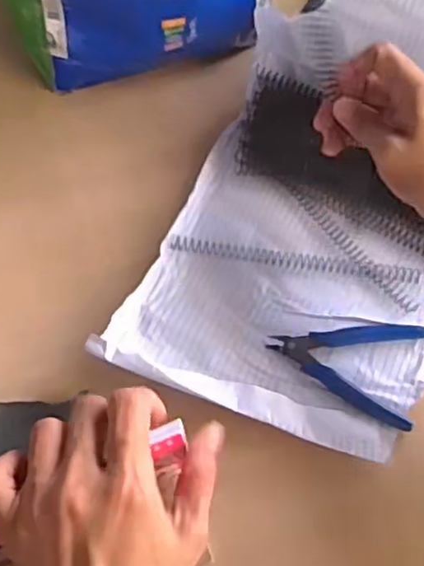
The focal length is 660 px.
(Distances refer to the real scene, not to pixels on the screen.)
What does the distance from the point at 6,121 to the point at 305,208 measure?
285 mm

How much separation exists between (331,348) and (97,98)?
0.319 meters

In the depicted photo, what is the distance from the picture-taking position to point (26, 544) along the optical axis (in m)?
0.289

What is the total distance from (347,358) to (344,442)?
0.233ft

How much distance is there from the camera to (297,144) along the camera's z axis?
581mm

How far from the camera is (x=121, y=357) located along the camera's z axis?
1.508 feet

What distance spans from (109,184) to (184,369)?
0.202m

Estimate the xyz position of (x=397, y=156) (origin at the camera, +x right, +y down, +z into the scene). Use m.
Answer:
(0.116, -0.079, 0.417)

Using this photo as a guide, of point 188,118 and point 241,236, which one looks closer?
point 241,236

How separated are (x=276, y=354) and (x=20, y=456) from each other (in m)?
0.241

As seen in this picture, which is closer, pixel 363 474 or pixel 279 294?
pixel 363 474

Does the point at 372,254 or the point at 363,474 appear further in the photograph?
the point at 372,254

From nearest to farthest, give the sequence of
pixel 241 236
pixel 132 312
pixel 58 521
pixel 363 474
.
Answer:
pixel 58 521
pixel 363 474
pixel 132 312
pixel 241 236

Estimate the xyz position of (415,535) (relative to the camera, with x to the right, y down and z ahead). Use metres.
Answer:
(0.145, 0.180, 0.447)

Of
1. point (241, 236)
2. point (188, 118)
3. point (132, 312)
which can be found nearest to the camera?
point (132, 312)

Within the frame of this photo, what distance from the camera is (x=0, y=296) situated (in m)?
0.547

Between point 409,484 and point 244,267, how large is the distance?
0.216 m

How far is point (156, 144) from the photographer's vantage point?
614 millimetres

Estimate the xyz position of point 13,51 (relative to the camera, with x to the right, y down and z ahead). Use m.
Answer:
(-0.185, -0.215, 0.661)

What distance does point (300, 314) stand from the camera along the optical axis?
52.6cm

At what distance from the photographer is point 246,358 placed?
1.641 feet

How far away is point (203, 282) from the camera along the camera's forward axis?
53.7 centimetres

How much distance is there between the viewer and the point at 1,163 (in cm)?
61.9
